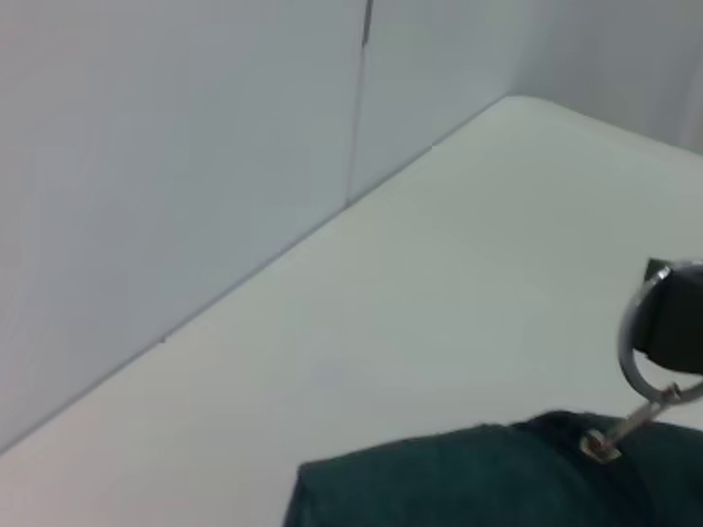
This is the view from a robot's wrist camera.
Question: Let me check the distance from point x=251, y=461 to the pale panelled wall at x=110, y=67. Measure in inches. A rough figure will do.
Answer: ~7 in

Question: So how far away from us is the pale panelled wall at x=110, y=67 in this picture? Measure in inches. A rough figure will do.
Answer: ~17 in

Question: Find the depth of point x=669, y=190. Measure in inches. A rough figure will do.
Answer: ~28 in

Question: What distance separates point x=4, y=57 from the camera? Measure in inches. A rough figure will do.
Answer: ~15 in

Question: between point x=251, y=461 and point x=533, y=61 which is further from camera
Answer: point x=533, y=61

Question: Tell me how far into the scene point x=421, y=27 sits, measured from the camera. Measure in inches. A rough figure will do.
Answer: ~25 in

